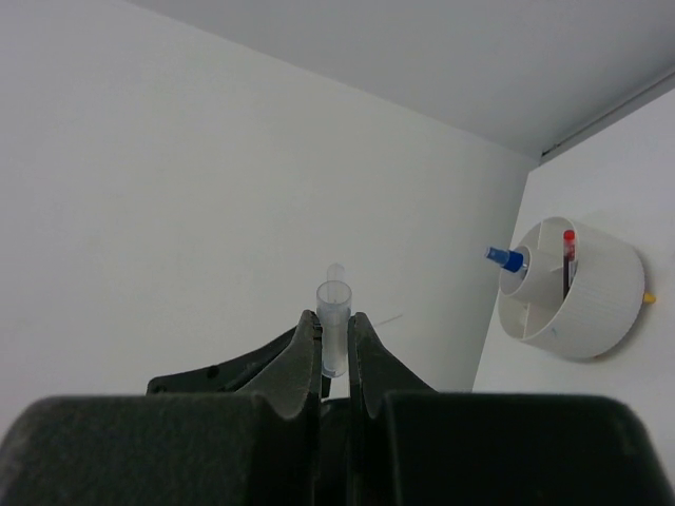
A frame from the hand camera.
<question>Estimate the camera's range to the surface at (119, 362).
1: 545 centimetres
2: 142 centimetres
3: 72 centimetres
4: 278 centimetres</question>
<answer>3</answer>
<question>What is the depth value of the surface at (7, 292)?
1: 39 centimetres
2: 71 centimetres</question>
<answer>2</answer>
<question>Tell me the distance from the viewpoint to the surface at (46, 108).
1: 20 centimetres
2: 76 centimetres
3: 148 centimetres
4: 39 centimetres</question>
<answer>2</answer>
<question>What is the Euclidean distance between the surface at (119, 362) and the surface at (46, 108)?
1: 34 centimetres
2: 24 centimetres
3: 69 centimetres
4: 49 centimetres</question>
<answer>4</answer>
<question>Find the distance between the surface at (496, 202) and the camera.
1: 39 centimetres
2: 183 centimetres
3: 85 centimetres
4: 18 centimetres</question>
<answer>3</answer>
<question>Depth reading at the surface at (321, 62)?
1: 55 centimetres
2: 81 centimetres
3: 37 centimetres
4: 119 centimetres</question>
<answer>2</answer>
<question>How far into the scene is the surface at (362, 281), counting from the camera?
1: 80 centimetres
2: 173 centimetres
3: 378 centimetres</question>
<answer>1</answer>
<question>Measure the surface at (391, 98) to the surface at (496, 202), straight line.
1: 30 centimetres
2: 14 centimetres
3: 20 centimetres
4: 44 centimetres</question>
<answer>1</answer>
